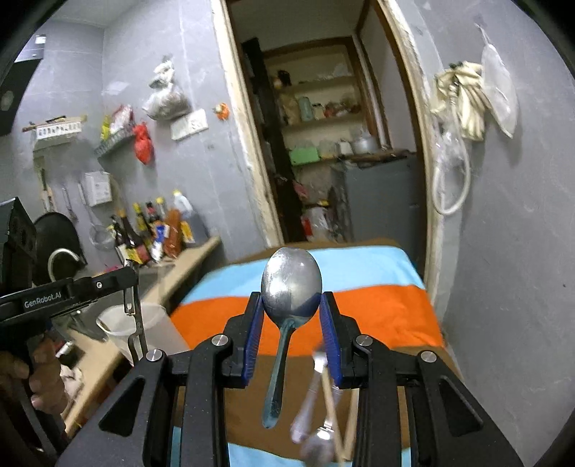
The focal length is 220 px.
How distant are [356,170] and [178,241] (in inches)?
36.59

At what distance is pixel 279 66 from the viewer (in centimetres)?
165.6

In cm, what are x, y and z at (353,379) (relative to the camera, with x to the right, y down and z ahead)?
(2.3, 4.8, 6.4)

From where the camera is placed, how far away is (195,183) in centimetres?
85.2

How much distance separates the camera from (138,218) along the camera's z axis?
0.84m

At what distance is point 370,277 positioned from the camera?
1.426 feet

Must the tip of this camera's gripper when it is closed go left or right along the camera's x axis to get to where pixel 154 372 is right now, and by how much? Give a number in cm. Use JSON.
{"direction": "left", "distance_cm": 4.5}

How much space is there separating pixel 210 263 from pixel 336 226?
1176mm

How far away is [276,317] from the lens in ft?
0.38

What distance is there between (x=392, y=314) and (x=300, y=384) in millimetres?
190

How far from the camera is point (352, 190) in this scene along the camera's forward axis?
1132 millimetres

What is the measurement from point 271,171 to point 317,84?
1.42m

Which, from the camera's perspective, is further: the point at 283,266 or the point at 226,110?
the point at 226,110

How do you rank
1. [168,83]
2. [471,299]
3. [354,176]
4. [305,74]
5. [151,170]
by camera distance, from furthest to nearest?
[305,74], [354,176], [151,170], [471,299], [168,83]

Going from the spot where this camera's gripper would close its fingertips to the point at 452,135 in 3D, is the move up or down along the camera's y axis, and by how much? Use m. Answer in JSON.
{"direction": "up", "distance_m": 0.384}

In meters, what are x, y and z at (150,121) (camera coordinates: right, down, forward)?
(-0.634, -0.548, 0.747)

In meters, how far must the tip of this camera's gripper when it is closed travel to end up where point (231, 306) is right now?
0.34

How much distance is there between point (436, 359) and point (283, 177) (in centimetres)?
161.9

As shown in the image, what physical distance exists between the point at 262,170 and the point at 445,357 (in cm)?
82.5

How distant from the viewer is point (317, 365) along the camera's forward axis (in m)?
0.27

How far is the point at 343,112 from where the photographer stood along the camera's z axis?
1.75 metres

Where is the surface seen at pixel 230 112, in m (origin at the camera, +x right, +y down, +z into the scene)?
(-0.223, -0.497, 0.719)

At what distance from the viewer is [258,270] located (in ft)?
1.80

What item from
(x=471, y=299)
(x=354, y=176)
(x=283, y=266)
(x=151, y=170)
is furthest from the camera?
(x=354, y=176)

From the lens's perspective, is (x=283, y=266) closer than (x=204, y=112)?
Yes

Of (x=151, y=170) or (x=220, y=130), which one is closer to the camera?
(x=220, y=130)

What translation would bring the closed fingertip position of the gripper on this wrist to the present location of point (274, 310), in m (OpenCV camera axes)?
(-0.009, 0.000, -0.015)
